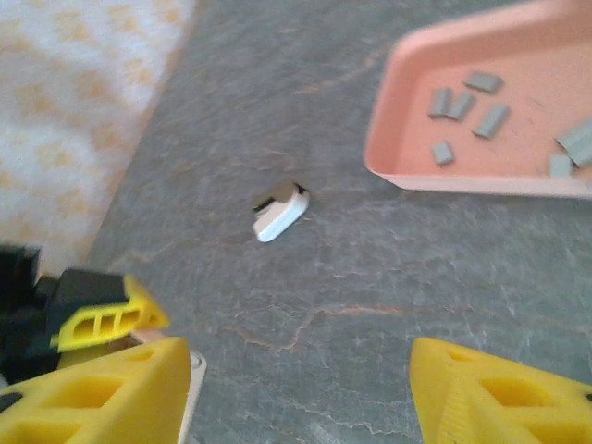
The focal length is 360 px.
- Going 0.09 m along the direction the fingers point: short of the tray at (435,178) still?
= Yep
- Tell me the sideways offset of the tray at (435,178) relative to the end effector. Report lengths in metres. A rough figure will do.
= right by 0.09
